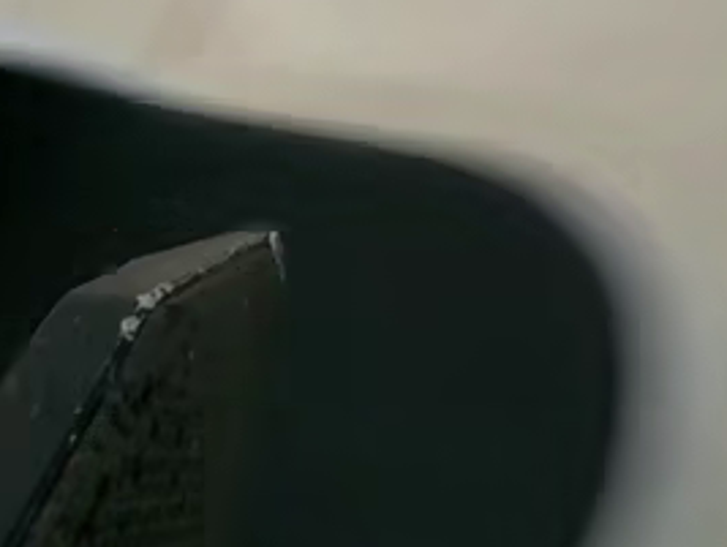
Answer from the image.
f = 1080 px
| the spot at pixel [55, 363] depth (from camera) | 72 millimetres |
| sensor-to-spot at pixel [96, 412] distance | 68 millimetres |
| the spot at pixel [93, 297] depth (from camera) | 78 millimetres |
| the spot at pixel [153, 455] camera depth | 75 millimetres |
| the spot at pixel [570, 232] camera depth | 120 millimetres |
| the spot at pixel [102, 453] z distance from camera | 68 millimetres |
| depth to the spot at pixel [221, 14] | 241 millimetres |
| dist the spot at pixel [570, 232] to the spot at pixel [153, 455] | 60 millimetres |
